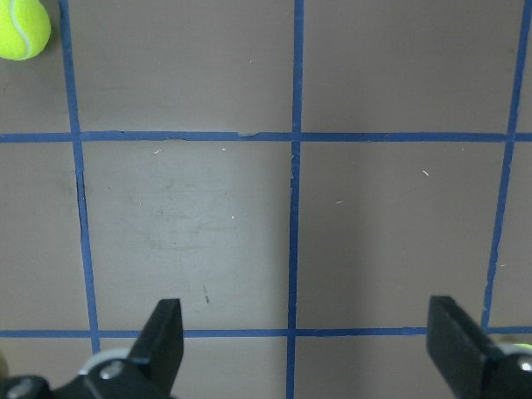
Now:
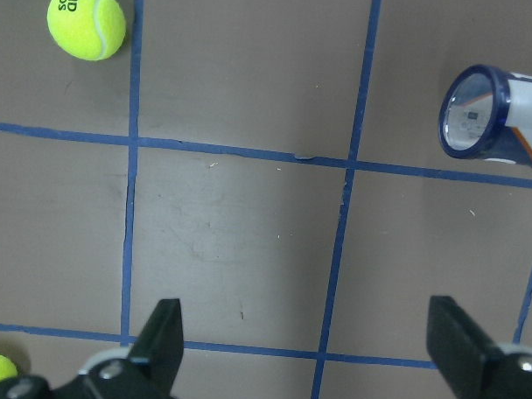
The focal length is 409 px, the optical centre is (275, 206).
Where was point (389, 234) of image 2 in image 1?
[344, 204]
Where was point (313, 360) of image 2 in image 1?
[284, 338]
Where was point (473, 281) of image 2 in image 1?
[436, 242]
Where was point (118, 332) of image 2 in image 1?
[87, 328]
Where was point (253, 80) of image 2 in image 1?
[186, 62]
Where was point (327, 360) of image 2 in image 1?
[298, 336]
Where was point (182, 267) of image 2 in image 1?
[141, 257]
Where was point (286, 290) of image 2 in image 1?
[248, 270]
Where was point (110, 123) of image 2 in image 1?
[51, 121]
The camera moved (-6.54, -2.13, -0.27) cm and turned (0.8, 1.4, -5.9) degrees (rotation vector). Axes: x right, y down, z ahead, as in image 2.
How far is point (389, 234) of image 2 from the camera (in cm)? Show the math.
Match in image 1: (344, 204)
Lens distortion: small
With the camera's turn undone = (344, 204) rotated by (-0.8, -1.4, 5.9) degrees = (333, 216)
Disparity in x = 333 − 389 = -56 px
Pixels from centre = 333 − 275 = 58 px
Depth = (focal length × move right − pixels from centre × move ahead) ÷ disparity = (409 × (-6.54) − 58 × (-0.27)) ÷ (-56) = (-2674.86 − (-15.66)) ÷ (-56) = -2659.2 ÷ (-56) = 47.5 cm
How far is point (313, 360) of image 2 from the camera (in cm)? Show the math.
Match in image 1: (284, 338)
Lens distortion: small
With the camera's turn undone = (284, 338) rotated by (-0.8, -1.4, 5.9) degrees = (260, 344)
Disparity in x = 260 − 313 = -53 px
Pixels from centre = 260 − 275 = -15 px
Depth = (focal length × move right − pixels from centre × move ahead) ÷ disparity = (409 × (-6.54) − (-15) × (-0.27)) ÷ (-53) = (-2674.86 − 4.05) ÷ (-53) = -2678.91 ÷ (-53) = 50.5 cm
